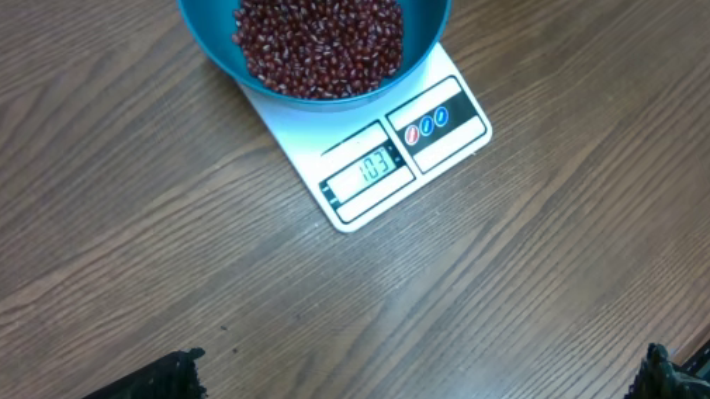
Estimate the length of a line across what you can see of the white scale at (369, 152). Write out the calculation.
True size ≈ 15.2 cm
Edges: (293, 163), (450, 60)
Size in pixels = √((450 − 293)² + (163 − 60)²) = 188 px
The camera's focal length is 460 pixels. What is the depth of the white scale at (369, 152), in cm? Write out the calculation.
Distance = focal length × true size / size in pixels = 460 × 15.2 / 188 = 37.2 cm
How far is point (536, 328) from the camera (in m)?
0.382
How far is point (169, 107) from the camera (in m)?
0.354
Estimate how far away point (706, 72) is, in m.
0.441
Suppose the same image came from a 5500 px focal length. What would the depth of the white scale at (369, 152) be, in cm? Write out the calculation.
Distance = focal length × true size / size in pixels = 5500 × 15.2 / 188 = 444.7 cm
